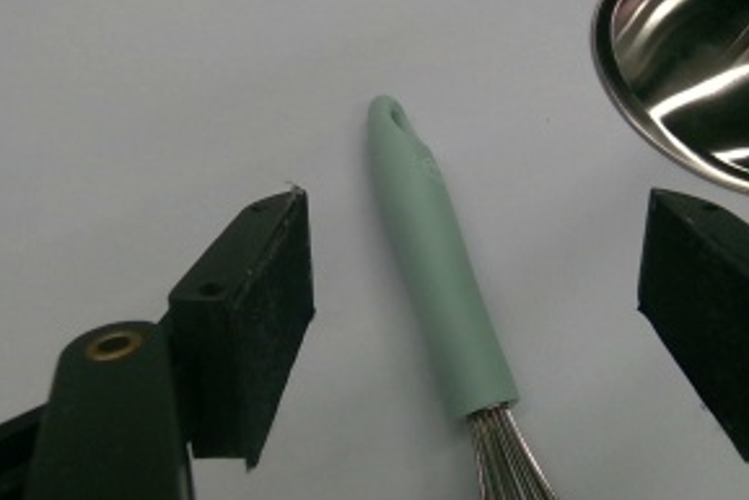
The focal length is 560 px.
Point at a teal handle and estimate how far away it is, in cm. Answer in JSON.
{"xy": [418, 211], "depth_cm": 19.1}
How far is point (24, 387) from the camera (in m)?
0.176
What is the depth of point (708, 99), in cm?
24.3
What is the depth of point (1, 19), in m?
0.246
